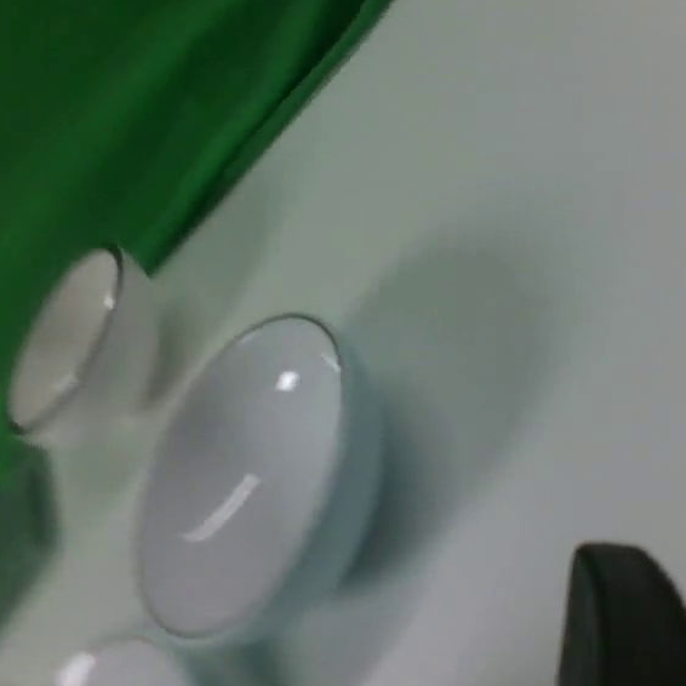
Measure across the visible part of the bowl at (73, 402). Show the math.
Actual size ≈ 11.0 cm
Edges: (65, 443), (113, 248)
Size in the image = √((113 − 65)² + (443 − 248)²) = 201 px
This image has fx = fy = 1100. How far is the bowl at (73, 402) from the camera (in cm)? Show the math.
Depth = focal length × actual size / size in the image = 1100 × 11.0 / 201 = 60.2 cm
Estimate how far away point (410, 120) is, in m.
0.523
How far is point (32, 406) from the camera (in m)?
0.605
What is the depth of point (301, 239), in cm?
55.5
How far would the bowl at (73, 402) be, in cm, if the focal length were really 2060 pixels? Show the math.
Depth = focal length × actual size / size in the image = 2060 × 11.0 / 201 = 112.7 cm
